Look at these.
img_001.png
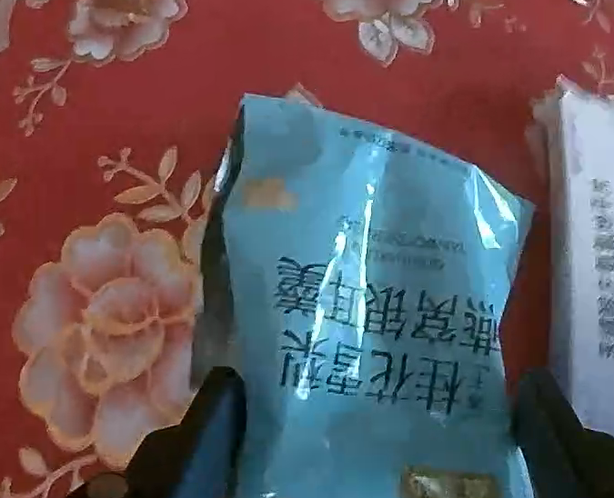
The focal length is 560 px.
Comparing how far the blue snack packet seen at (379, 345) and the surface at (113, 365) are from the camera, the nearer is the blue snack packet seen at (379, 345).
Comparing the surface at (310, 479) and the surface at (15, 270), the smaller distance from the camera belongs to the surface at (310, 479).
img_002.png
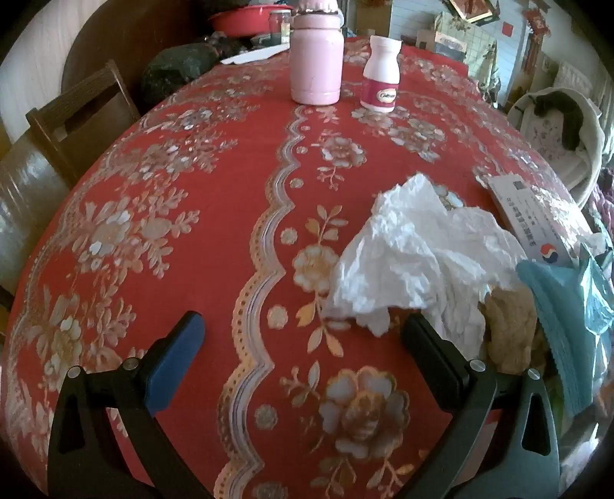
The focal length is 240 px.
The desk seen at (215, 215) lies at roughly 16 cm from the camera.
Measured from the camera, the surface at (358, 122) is 25 cm away.
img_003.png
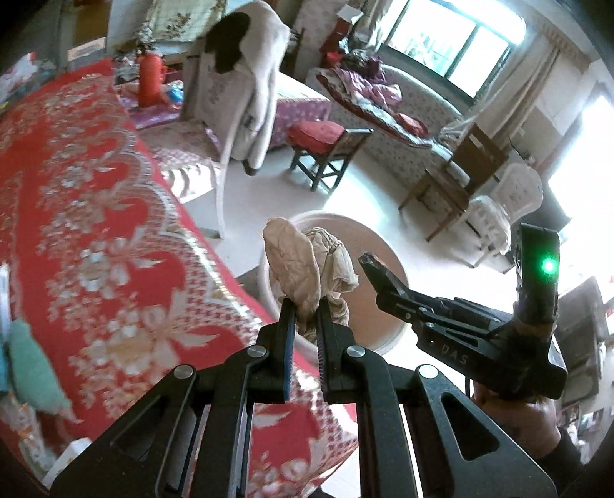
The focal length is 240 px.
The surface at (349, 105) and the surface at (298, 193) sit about 125 cm from each other.
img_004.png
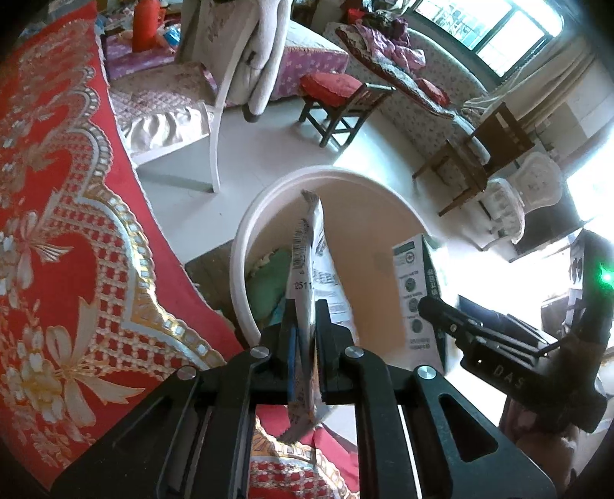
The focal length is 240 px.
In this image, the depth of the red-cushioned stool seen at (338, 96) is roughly 102 cm.
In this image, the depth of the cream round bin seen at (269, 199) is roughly 23 cm.
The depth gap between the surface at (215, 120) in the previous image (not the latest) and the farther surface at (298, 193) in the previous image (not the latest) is 75 cm.
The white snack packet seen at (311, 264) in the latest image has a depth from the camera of 12 cm.
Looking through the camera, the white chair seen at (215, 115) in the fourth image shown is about 61 cm away.
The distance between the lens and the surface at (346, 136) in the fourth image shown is 147 cm.
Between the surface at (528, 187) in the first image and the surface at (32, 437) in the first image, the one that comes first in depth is the surface at (32, 437) in the first image.
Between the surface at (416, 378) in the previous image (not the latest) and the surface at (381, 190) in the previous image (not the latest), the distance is 199 cm.
